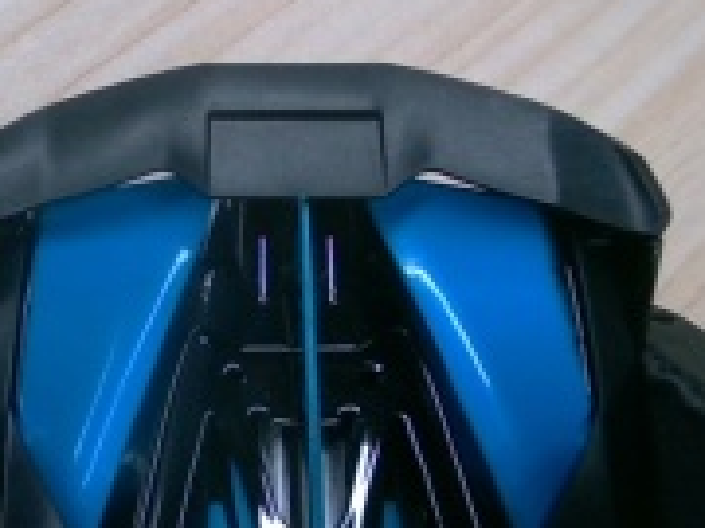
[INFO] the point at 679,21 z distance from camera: 16.3 cm.
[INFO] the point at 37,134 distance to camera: 7.2 cm.
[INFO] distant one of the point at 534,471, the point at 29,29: The point at 29,29.
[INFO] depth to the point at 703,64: 15.9 cm.
